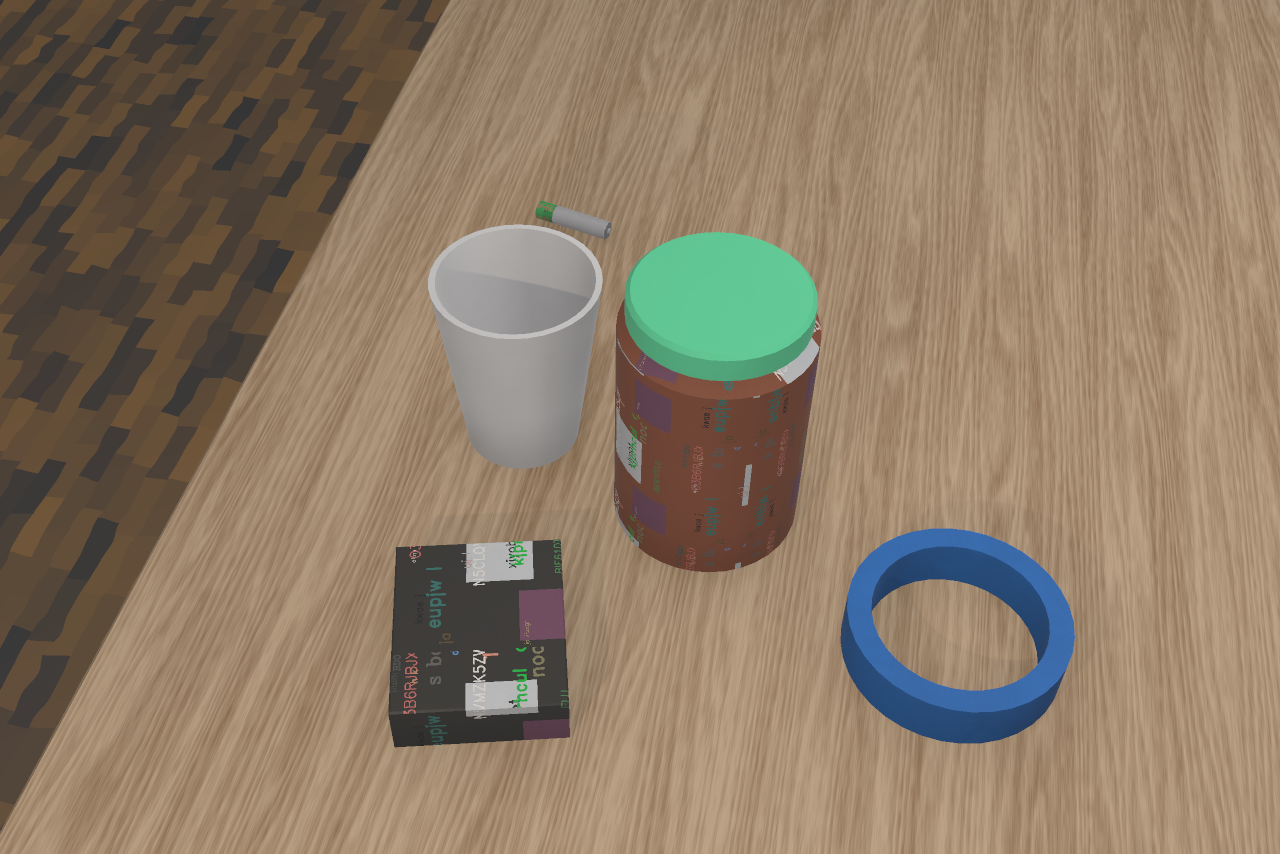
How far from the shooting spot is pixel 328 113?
8.251 ft

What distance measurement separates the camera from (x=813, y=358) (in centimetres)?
60.4

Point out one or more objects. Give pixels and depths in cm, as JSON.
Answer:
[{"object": "box", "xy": [478, 644], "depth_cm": 61.3}]

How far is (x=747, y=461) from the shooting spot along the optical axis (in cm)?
61.6

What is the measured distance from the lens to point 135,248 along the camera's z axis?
2260 millimetres

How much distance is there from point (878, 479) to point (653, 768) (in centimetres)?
19.5

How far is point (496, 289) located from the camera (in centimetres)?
70.9

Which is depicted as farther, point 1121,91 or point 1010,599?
point 1121,91

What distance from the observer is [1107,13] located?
1.018 metres

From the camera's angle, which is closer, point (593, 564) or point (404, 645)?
point (404, 645)

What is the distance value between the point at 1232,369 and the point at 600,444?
33.7 centimetres

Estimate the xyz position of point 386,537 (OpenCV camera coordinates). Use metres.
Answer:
(-0.118, 0.051, 0.686)

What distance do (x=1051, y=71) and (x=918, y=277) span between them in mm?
238

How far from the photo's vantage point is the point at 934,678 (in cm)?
63.8

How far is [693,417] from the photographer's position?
23.48 inches

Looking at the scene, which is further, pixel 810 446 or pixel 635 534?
pixel 810 446

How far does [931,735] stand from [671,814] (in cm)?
11.5

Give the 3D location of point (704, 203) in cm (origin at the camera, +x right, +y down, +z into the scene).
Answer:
(3.8, -13.1, 86.3)
